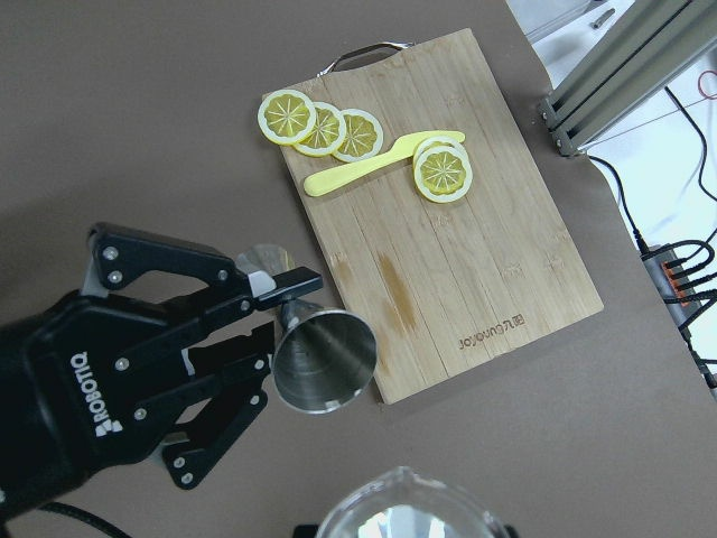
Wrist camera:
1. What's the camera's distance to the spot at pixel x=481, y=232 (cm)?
Estimated at 51.5 cm.
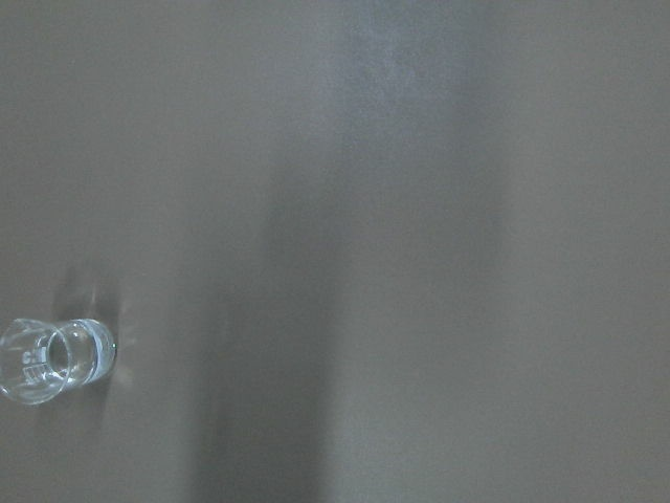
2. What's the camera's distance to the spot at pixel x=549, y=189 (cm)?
Estimated at 34.6 cm.
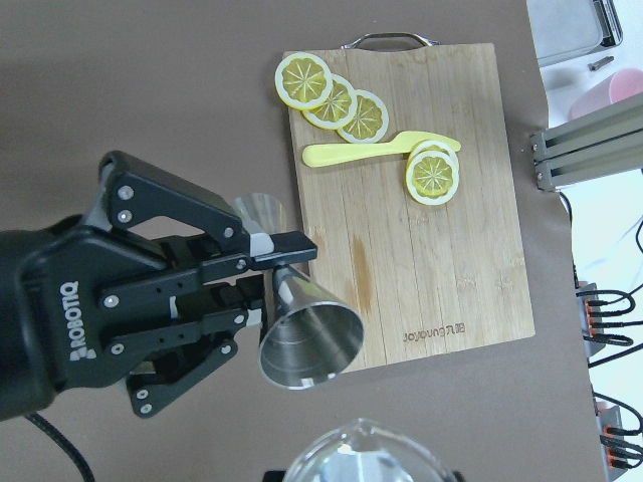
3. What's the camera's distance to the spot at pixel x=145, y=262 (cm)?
Estimated at 19.3 cm.
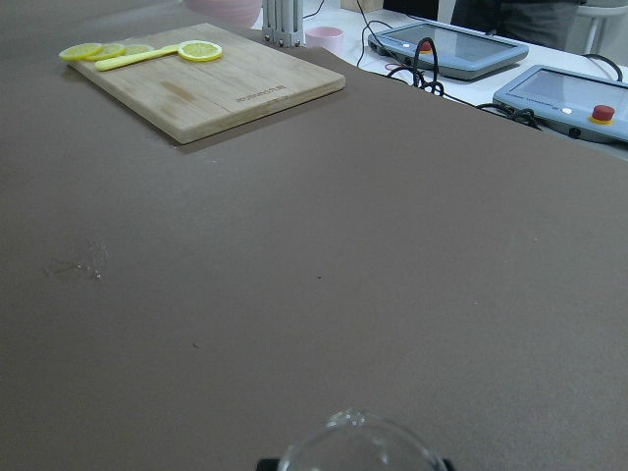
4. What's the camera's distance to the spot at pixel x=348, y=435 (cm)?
Estimated at 21.2 cm.
